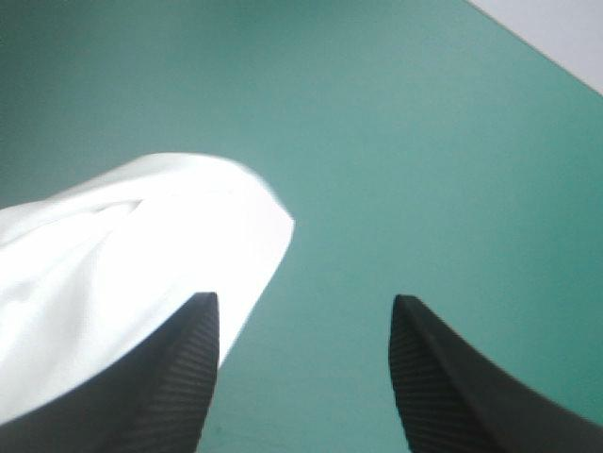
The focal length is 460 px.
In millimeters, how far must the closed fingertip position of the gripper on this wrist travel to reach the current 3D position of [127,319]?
145

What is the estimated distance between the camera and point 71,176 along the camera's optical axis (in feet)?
0.819

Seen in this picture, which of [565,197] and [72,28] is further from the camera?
[565,197]

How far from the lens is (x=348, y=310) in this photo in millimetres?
307

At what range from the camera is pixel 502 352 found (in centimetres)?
35.5

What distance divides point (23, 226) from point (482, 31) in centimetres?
39.0

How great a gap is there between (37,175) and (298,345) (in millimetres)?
174

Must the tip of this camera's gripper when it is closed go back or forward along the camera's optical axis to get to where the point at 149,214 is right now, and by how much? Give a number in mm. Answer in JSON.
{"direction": "forward", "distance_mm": 118}

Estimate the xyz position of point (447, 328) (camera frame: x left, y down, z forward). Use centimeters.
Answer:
(-3.1, 2.7, 10.0)

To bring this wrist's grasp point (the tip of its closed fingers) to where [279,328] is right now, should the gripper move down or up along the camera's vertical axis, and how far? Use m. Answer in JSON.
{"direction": "down", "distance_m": 0.043}

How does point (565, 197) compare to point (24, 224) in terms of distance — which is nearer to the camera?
point (24, 224)

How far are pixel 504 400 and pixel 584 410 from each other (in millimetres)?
387

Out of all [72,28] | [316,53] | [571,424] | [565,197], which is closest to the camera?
[571,424]

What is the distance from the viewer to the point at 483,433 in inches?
2.61

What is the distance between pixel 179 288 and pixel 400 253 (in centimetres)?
16.1

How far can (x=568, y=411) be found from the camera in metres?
0.072

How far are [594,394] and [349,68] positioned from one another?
333mm

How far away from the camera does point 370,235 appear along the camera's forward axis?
32.6cm

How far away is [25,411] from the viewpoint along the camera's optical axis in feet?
0.681

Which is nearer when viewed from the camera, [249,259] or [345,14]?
[249,259]

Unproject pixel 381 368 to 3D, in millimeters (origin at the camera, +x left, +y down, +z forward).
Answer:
(-53, 108, 308)

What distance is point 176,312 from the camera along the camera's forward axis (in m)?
0.105

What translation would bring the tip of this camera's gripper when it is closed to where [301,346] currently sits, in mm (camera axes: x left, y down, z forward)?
(1, 55, 165)

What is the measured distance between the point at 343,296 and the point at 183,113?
15.5cm

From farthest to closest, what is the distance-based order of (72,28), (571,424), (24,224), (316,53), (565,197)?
1. (565,197)
2. (316,53)
3. (72,28)
4. (24,224)
5. (571,424)

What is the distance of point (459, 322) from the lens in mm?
343

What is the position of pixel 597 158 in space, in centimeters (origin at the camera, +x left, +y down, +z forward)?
(-28.7, -4.5, 45.3)
